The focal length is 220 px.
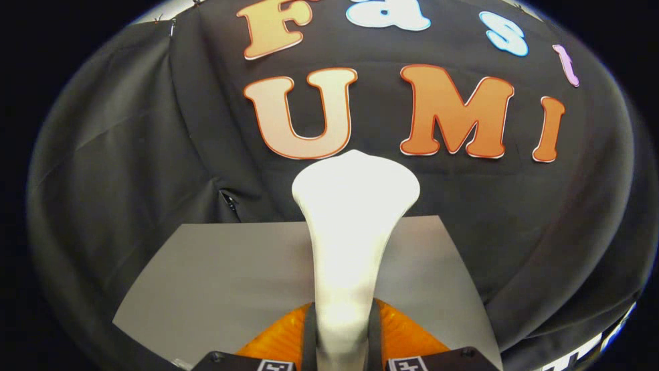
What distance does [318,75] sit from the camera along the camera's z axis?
2.031 ft

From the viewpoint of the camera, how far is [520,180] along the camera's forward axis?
0.600 metres

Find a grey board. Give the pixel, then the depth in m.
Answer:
(223, 281), 0.259 m

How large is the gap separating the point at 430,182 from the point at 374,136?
0.875 ft

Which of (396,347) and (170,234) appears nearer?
(396,347)

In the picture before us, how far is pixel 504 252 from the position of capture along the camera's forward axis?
0.753 metres

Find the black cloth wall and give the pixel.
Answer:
(130, 167)

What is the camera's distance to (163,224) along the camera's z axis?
0.618 meters

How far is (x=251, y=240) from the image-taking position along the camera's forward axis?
344mm

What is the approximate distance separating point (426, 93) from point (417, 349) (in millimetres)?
694

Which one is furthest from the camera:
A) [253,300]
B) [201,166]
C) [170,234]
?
[201,166]

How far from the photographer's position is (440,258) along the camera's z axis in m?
0.271

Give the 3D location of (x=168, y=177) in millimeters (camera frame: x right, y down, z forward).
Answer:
(-600, -60, 657)

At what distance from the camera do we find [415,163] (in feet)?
2.290

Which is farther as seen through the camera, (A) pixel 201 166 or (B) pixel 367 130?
(A) pixel 201 166

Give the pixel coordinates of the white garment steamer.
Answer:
[351, 234]

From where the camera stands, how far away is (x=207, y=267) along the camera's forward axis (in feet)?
0.938

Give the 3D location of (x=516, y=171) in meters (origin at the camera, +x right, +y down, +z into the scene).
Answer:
(0.680, -0.096, 0.592)

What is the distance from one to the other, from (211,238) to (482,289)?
131.6 cm

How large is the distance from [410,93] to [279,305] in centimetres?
68.0
